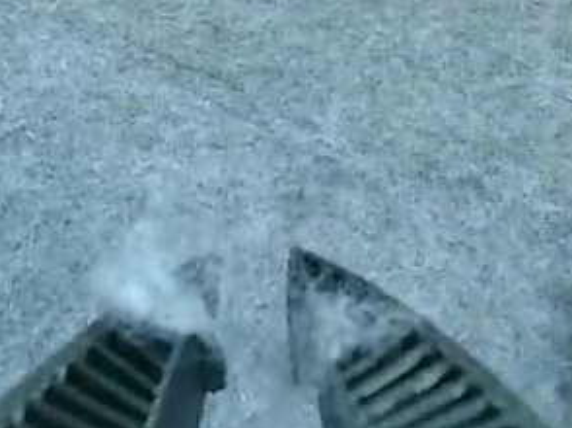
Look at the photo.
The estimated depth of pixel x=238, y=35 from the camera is 0.242 m.
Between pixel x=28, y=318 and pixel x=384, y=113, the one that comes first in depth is pixel x=28, y=318.
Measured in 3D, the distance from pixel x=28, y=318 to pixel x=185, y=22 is 0.095 m.
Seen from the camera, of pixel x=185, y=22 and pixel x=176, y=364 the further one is pixel x=185, y=22.
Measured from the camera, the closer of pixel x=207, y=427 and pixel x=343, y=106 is pixel x=207, y=427.
